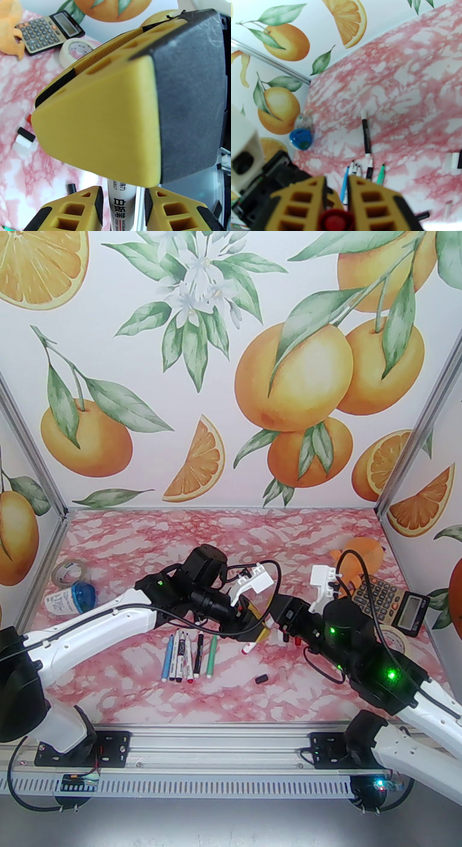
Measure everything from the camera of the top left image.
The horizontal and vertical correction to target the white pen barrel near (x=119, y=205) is 2 mm right and 4 mm down.
